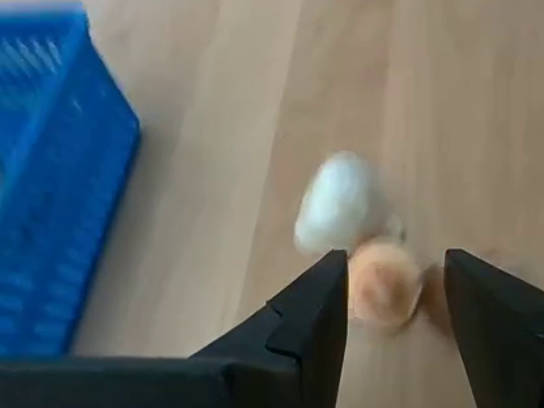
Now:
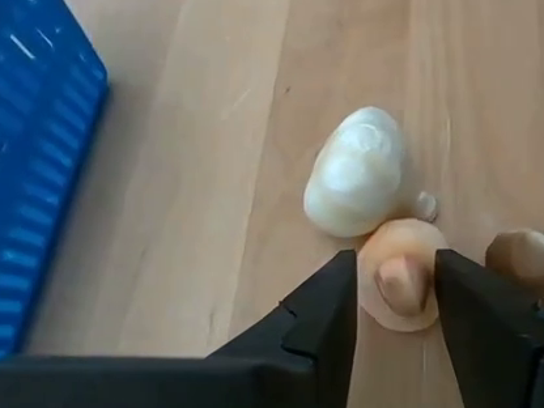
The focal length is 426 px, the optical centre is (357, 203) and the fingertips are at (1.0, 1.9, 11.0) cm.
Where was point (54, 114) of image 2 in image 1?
[99, 159]
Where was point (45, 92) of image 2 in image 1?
[94, 143]
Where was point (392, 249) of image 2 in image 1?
[368, 262]
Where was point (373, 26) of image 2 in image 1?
[357, 84]
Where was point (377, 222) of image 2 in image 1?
[351, 244]
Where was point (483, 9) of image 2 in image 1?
[447, 71]
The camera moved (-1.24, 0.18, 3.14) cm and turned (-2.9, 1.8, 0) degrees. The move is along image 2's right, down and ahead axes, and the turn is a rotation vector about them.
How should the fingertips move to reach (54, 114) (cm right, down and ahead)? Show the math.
In image 1: (99, 159)
Lens distortion: small
Corrected for the turn = (99, 159) rotated by (2.9, -1.8, 0) degrees = (79, 136)
Disparity in x = 79 - 54 = 25 px
Pixels from centre = 79 - 357 = -278 px
Depth = (focal length · move right - pixels from centre · move ahead) / disparity = (426 · (-1.24) - (-278) · 3.14) / 25 = (-528.24 - (-872.92)) / 25 = 344.68 / 25 = 13.8 cm
Right of the camera ≈ -10.0 cm
Down from the camera ≈ -2.9 cm
From the fingertips = (right, down, depth) - fingertips = (-10.0, -2.9, 13.8) - (1.0, 1.9, 11.0) = (-11.0, -4.8, 2.8) cm
Is that point where the fingertips would close? no
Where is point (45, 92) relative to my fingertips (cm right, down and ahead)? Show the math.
In image 1: (94, 143)
Lens distortion: small
Corrected for the turn = (94, 143) rotated by (2.9, -1.8, 0) degrees = (73, 119)
Disparity in x = 73 - 45 = 28 px
Pixels from centre = 73 - 357 = -284 px
Depth = (focal length · move right - pixels from centre · move ahead) / disparity = (426 · (-1.24) - (-284) · 3.14) / 28 = (-528.24 - (-891.76)) / 28 = 363.52 / 28 = 13.0 cm
Right of the camera ≈ -9.7 cm
Down from the camera ≈ -3.4 cm
From the fingertips = (right, down, depth) - fingertips = (-9.7, -3.4, 13.0) - (1.0, 1.9, 11.0) = (-10.7, -5.3, 2.0) cm
Is that point where the fingertips would close? no
